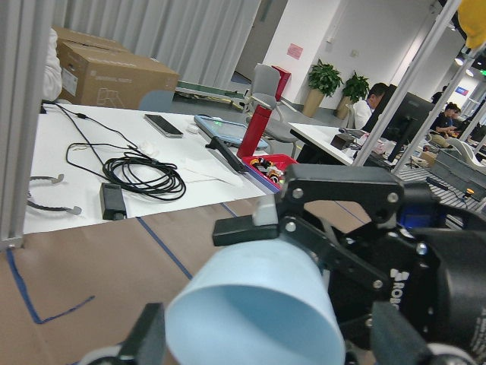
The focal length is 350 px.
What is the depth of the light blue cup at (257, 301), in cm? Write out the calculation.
Actual span ~ 7.2 cm
Opposite edges: (172, 301), (329, 301)
Span in pixels = 329 - 172 = 157 px
Depth = focal length * actual span / span in pixels = 350 * 7.2 / 157 = 16.1 cm
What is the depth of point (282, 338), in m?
0.16
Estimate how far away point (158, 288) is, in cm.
56.9
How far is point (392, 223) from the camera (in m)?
0.20
